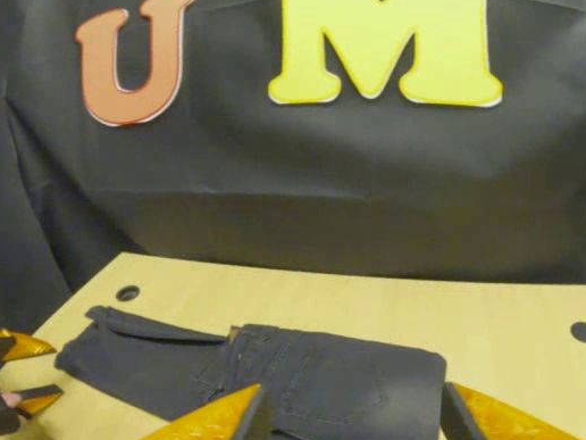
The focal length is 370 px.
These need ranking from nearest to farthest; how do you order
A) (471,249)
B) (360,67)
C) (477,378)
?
(477,378) → (360,67) → (471,249)

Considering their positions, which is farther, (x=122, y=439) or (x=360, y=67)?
(x=360, y=67)

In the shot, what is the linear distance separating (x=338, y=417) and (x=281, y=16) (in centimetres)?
64.0

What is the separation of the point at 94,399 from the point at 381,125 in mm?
647

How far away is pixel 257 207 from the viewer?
26.01 inches

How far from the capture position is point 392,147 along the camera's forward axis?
0.526 meters

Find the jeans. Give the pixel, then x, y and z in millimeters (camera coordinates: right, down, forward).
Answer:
(324,389), at (31, 230, 394)

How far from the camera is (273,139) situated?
1.933 ft

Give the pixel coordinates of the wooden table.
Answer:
(535, 359)

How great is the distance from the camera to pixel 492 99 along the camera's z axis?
443 mm

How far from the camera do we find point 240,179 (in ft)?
2.104

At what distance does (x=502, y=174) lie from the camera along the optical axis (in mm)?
487

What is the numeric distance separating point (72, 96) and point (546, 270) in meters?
1.009

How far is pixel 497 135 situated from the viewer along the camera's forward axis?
0.463m

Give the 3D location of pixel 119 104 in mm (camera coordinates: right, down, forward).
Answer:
(-339, -251, 611)

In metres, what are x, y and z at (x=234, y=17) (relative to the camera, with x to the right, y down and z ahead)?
(-0.113, -0.380, 0.515)

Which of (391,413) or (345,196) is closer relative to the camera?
(391,413)

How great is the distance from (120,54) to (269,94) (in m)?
0.319

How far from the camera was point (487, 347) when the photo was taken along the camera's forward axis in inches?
17.88
